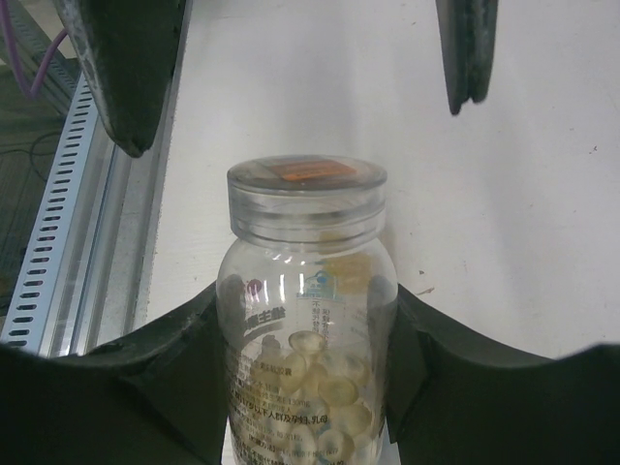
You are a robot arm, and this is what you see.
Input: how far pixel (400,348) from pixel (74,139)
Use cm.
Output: 43.4cm
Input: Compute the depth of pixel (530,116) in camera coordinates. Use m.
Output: 0.367m
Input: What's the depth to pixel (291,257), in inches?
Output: 3.2in
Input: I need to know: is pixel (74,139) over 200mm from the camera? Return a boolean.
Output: True
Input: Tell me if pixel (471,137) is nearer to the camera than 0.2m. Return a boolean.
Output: False
